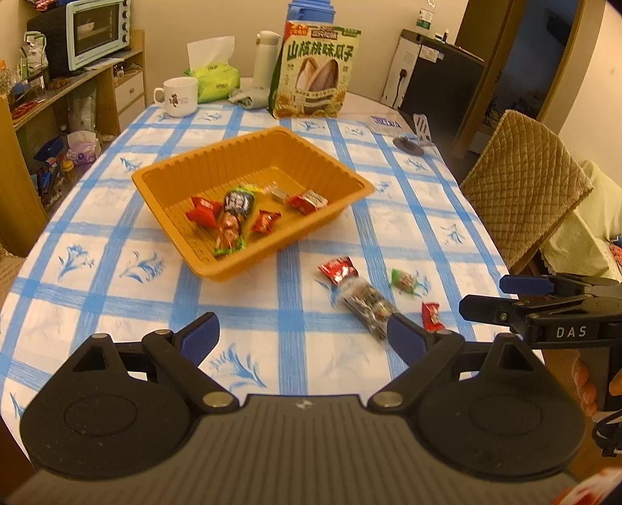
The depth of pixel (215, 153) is 0.408 meters.
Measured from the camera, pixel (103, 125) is 0.998 meters away.
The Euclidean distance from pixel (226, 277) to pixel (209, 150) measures 0.201 meters.
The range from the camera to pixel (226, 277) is 0.319 meters.
